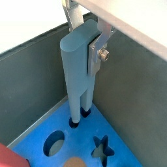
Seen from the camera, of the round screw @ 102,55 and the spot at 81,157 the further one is the spot at 81,157.
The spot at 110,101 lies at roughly 27 cm from the camera.
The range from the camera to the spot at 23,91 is 23 cm.
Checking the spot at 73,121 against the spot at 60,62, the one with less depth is the spot at 73,121.
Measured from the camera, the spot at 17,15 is 24 cm away.
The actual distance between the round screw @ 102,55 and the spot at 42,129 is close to 18 cm.
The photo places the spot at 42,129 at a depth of 21 cm.
